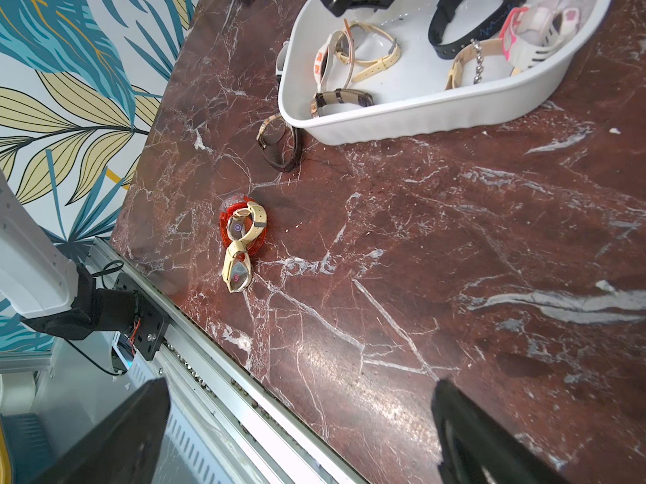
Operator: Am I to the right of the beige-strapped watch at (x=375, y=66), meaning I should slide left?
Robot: no
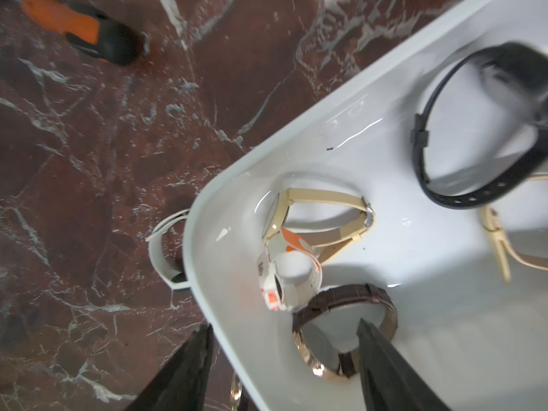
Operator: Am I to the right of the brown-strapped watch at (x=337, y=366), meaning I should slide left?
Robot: no
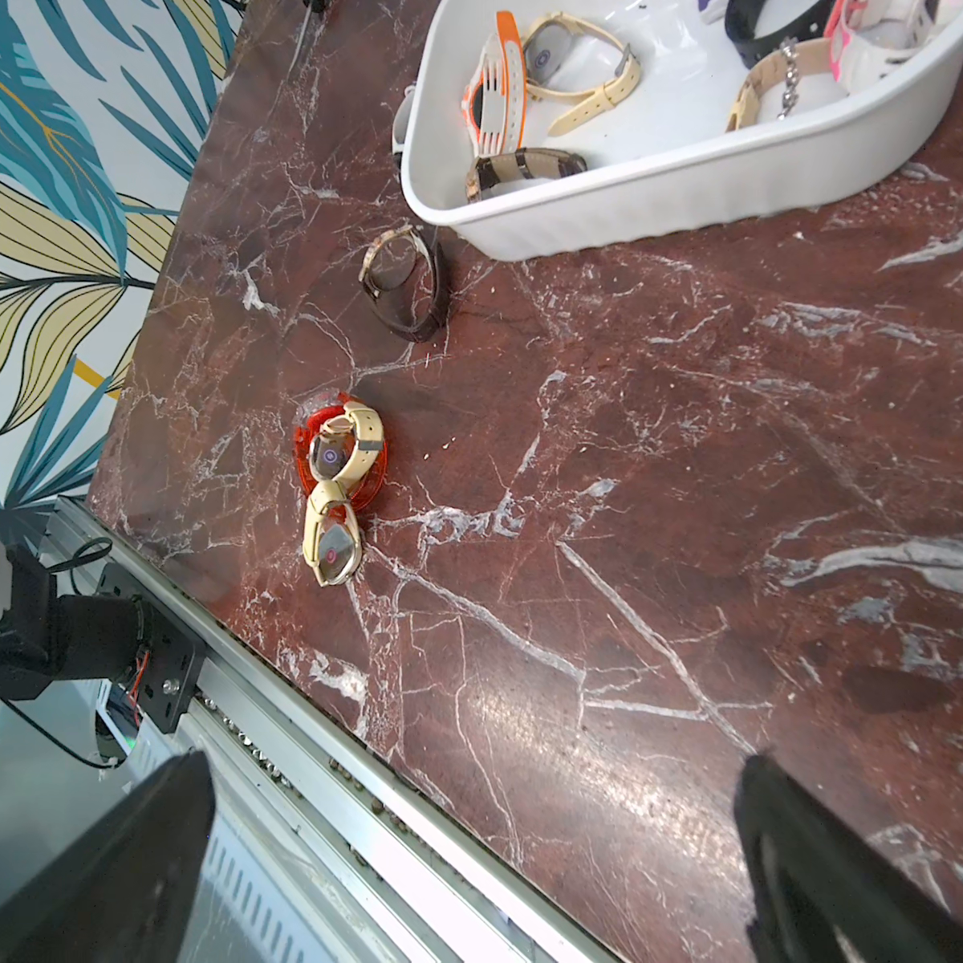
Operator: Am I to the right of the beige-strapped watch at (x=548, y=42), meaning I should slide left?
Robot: no
